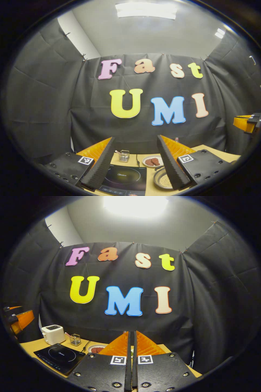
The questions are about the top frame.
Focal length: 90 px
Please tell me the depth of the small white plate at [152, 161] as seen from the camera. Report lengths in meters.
0.500 meters
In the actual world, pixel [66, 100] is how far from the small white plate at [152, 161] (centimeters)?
110.0 centimeters
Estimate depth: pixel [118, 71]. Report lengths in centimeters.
103.4 centimeters
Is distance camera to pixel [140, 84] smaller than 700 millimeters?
nope
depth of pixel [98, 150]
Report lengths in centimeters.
9.5 centimeters
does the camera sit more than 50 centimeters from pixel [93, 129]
yep
